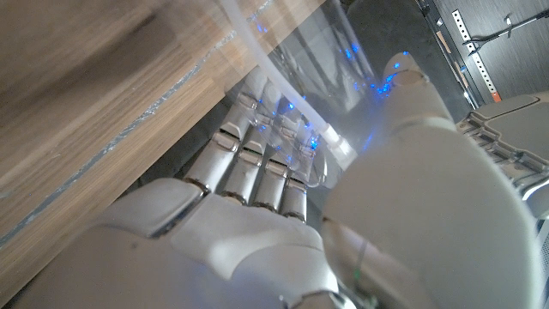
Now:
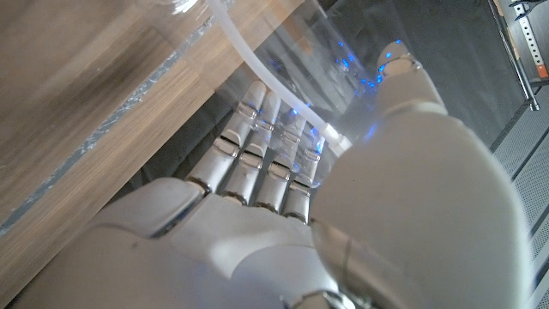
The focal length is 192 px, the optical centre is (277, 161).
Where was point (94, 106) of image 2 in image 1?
[123, 114]
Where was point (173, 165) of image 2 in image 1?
[169, 175]
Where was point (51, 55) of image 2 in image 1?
[113, 79]
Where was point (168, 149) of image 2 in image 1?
[164, 161]
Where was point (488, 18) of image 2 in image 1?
[438, 54]
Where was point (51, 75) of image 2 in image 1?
[108, 91]
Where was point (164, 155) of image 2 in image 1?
[160, 167]
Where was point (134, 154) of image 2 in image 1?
[136, 163]
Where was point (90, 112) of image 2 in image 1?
[119, 119]
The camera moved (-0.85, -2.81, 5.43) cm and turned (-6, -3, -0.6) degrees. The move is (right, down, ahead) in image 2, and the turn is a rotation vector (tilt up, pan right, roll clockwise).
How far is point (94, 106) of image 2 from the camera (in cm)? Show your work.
In image 1: (123, 114)
Lens distortion: small
With the camera's turn undone = (123, 114) rotated by (6, 3, 0.6) degrees = (135, 93)
Disparity in x = 135 - 94 = 41 px
Pixels from centre = 135 - 277 = -142 px
Depth = (focal length · move right - pixels from centre · move ahead) / disparity = (192 · (-0.85) - (-142) · 5.43) / 41 = (-163.2 - (-771.06)) / 41 = 607.86 / 41 = 14.8 cm
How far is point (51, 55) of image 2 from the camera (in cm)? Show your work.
In image 1: (113, 79)
Lens distortion: small, but non-square pixels can throw off triangulation
Depth ≈ 9.4 cm
